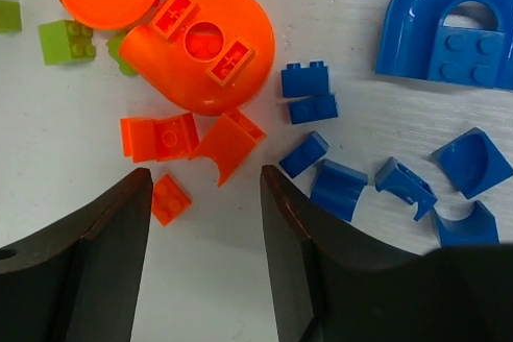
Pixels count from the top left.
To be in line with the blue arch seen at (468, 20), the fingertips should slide 3 inches to the right.
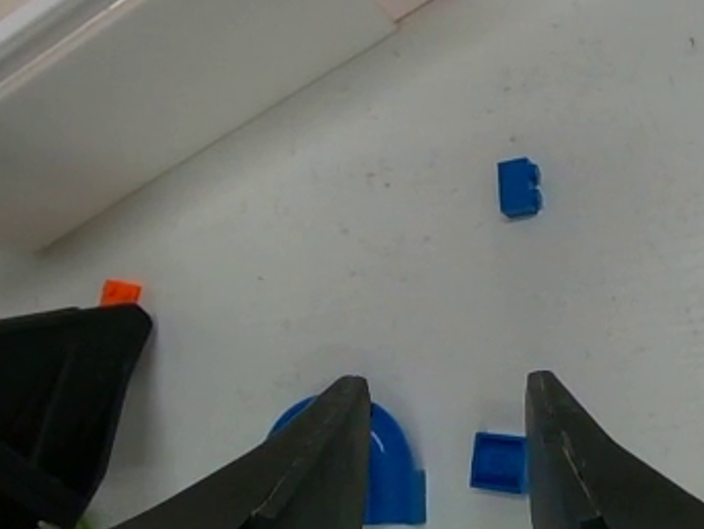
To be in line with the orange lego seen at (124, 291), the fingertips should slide 5 inches to the left.
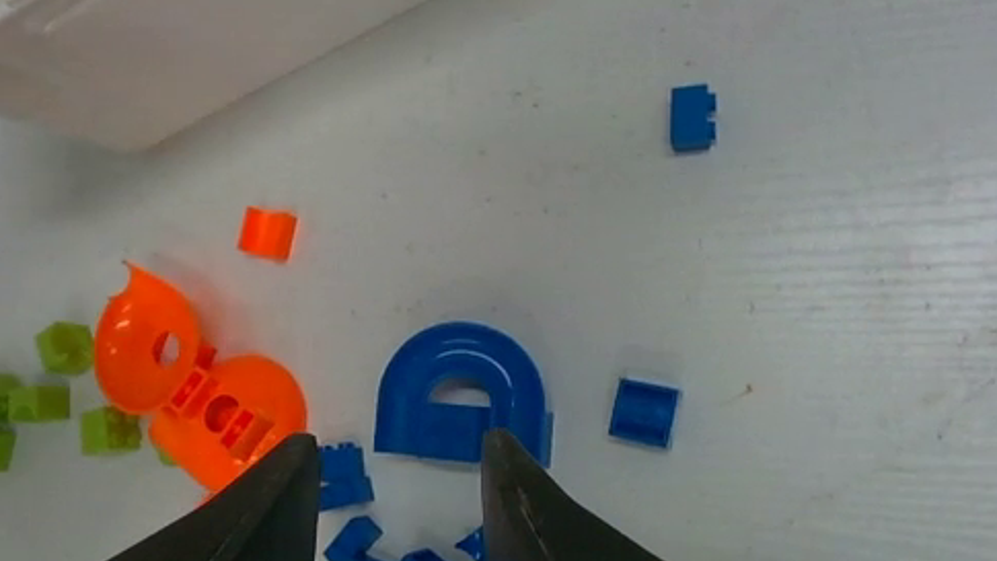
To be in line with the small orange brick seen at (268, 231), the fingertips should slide 2 inches to the left.
